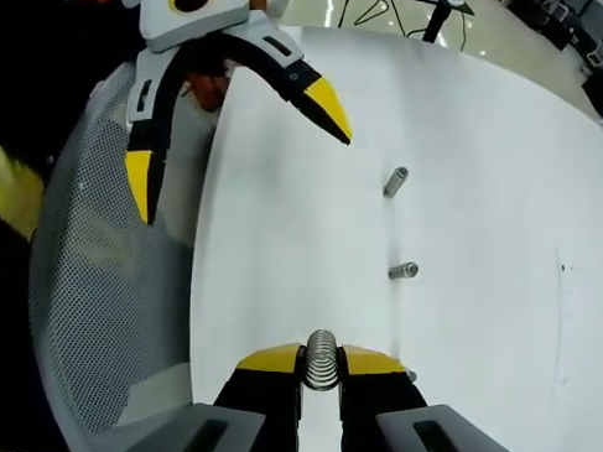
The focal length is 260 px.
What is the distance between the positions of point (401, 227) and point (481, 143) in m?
0.227

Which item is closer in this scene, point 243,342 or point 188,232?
point 243,342

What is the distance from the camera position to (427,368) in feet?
0.843

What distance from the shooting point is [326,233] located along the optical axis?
12.03 inches

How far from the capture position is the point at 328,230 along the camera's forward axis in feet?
1.005

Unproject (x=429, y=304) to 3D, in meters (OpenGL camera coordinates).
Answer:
(0.153, -0.094, -0.280)

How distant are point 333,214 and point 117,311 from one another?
27.4cm

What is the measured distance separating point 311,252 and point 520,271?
31.7 cm

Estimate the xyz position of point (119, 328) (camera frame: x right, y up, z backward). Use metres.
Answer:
(-0.199, -0.108, -0.217)

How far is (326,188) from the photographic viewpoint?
0.321m

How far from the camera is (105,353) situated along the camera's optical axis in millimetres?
194

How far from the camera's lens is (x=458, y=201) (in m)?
0.316

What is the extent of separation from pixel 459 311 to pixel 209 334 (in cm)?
30.8

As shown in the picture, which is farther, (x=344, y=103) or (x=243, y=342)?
(x=344, y=103)

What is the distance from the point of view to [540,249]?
294mm

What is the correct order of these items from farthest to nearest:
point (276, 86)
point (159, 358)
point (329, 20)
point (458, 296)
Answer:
1. point (329, 20)
2. point (458, 296)
3. point (159, 358)
4. point (276, 86)

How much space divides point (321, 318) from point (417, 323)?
0.382 ft

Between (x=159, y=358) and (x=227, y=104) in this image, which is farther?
(x=227, y=104)

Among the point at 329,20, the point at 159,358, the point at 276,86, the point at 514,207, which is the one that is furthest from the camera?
the point at 329,20

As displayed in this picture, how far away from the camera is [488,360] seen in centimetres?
25.3

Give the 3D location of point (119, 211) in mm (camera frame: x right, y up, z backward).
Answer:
(-197, 17, -234)

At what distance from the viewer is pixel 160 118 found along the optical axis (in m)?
0.143

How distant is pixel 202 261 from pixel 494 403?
0.451 m
